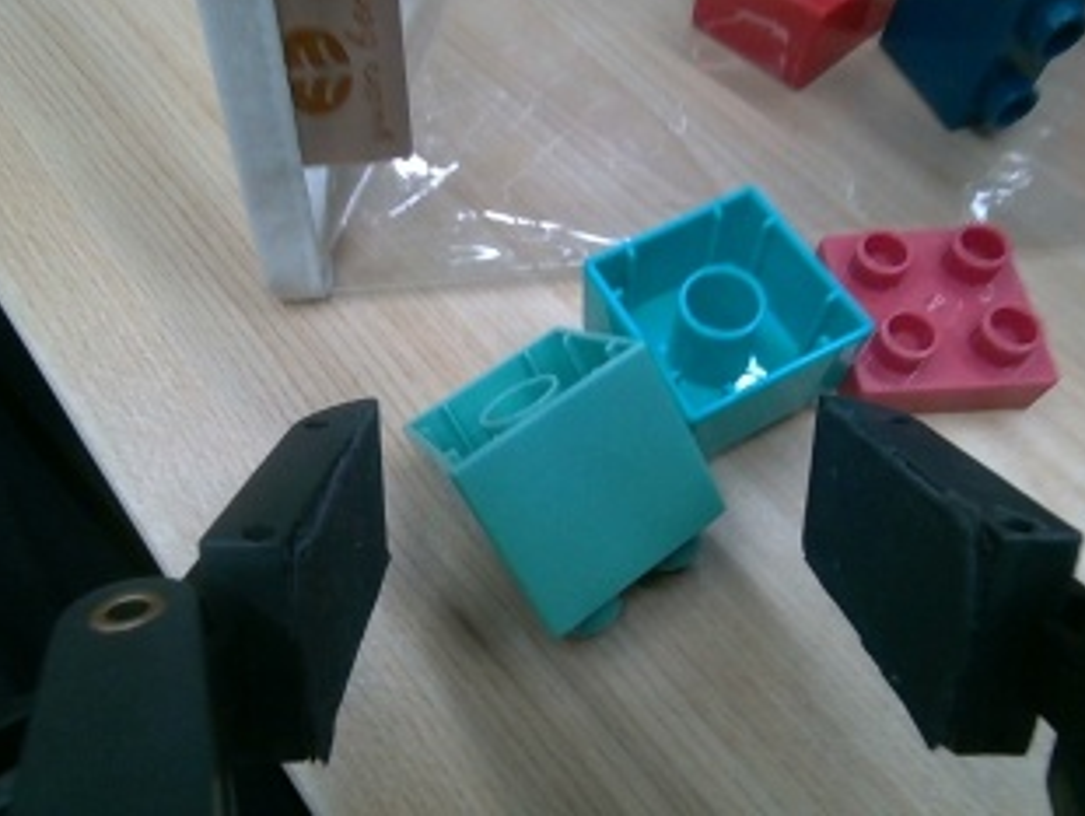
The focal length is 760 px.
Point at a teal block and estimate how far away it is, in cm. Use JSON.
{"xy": [561, 443], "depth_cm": 9.8}
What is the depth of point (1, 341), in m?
0.23
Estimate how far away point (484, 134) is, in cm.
16.1
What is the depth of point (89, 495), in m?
0.22
